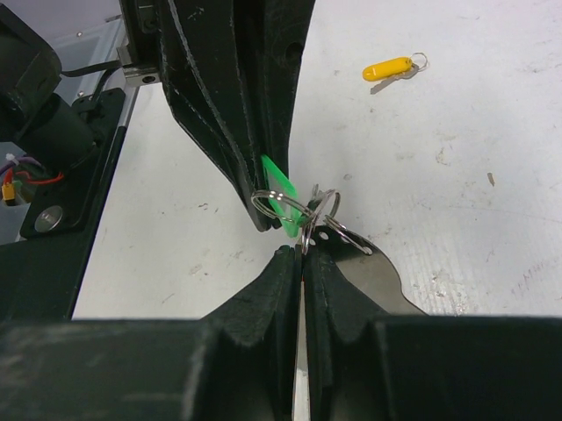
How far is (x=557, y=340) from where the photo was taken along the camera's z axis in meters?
0.030

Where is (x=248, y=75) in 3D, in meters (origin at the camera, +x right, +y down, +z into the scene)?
(-0.012, -0.052, 0.147)

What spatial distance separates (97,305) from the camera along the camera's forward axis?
323mm

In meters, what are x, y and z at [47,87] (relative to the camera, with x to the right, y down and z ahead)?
(-0.210, -0.111, 0.357)

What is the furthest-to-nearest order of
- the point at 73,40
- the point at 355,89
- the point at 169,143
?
the point at 73,40 > the point at 169,143 > the point at 355,89

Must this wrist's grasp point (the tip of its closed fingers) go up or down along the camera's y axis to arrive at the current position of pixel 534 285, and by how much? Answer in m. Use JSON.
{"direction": "down", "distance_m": 0.029}

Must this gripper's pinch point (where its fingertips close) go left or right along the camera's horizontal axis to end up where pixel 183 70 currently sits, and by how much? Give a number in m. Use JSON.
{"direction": "left", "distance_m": 0.050}

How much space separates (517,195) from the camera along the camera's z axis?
0.854 ft

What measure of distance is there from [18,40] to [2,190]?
0.557 feet

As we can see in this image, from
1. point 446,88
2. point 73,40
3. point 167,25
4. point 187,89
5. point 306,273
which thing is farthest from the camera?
point 73,40

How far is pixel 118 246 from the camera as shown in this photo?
351mm

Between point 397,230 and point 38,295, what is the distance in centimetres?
31.1

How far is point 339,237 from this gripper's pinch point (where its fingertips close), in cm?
1.6

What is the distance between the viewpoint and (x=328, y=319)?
0.252 feet

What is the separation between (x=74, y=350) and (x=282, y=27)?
0.430 feet

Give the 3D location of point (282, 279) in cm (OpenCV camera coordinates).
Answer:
(0.1, 1.9, 10.5)

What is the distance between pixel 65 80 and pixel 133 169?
0.255 metres

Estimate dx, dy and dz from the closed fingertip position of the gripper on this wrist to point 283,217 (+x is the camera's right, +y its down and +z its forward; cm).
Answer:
(-0.7, -1.5, 2.0)

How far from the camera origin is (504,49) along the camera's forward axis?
1.111 feet

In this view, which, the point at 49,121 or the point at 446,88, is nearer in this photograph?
the point at 446,88

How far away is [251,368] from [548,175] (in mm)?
293

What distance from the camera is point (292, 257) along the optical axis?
5.06 inches

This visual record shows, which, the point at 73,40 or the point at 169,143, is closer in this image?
the point at 169,143

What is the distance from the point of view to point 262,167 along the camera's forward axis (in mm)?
166

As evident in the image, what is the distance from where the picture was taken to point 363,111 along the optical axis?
35.0 centimetres

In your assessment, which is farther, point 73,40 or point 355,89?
point 73,40

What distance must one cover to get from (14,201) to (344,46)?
0.392 meters
